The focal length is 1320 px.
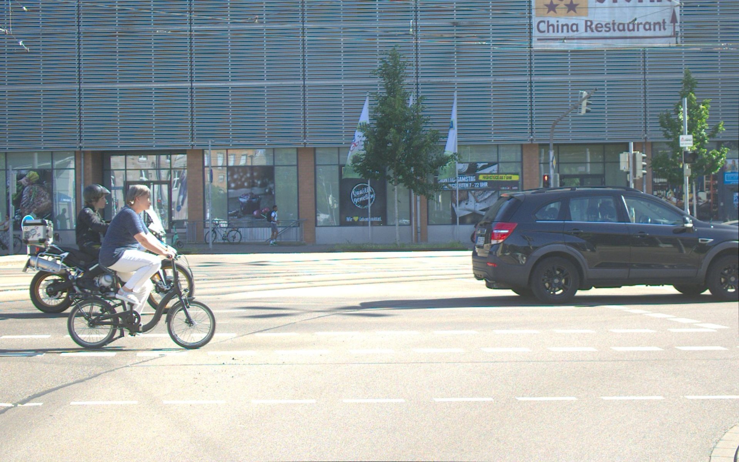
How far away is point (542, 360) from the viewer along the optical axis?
41.7ft

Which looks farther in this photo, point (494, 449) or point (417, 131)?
point (417, 131)

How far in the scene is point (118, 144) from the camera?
6318 cm

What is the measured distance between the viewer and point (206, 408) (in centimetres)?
983

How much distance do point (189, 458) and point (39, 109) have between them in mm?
57468

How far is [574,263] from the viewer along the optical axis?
1934 cm

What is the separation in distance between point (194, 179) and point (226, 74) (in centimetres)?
580

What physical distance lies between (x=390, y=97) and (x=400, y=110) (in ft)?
5.23

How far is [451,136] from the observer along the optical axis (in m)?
53.5

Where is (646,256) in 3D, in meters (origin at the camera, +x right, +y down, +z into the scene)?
(4.10, 0.44, 19.38)

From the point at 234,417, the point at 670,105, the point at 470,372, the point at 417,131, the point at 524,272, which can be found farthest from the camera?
the point at 670,105

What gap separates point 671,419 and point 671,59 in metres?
54.4

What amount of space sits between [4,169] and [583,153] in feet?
92.6

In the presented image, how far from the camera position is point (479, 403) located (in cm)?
1031

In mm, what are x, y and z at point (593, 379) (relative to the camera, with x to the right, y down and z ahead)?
(1990, 1337, 11579)

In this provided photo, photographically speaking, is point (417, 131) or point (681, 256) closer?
point (681, 256)

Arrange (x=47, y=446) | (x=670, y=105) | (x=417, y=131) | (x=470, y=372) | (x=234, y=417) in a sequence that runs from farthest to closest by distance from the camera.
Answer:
(x=670, y=105)
(x=417, y=131)
(x=470, y=372)
(x=234, y=417)
(x=47, y=446)

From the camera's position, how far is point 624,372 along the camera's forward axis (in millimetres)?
12088

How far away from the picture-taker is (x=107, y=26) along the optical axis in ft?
206

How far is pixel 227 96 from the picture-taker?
6277 cm

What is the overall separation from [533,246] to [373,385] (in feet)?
27.5

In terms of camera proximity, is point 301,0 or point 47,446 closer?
point 47,446

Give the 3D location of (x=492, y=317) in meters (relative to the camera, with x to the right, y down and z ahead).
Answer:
(1.62, 1.18, 17.08)
